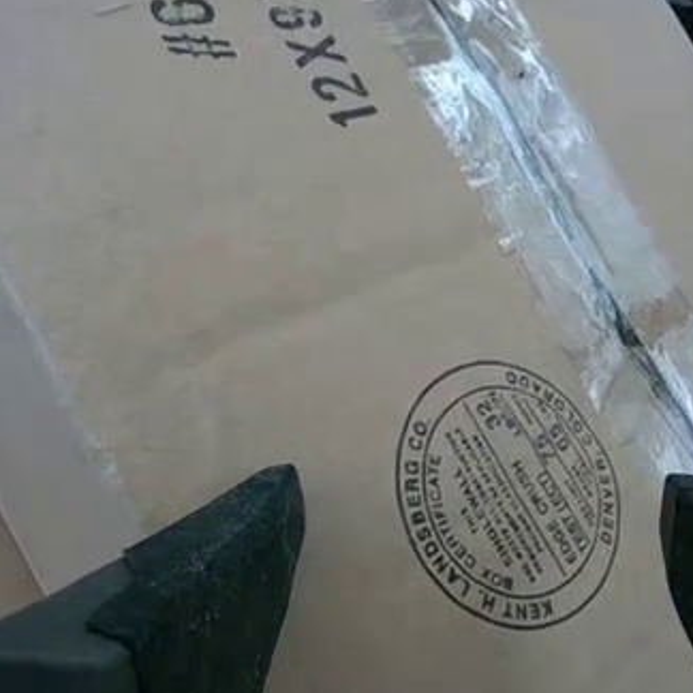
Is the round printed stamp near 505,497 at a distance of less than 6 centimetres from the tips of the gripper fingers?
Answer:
yes
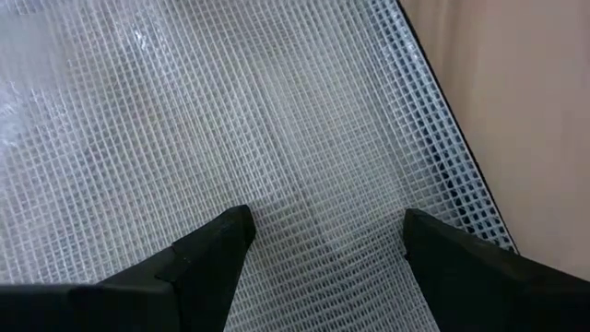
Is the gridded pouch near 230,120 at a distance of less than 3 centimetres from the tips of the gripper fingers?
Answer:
no
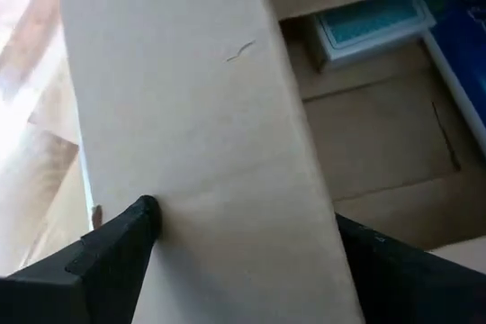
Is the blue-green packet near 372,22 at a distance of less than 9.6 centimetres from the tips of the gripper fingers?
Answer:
no
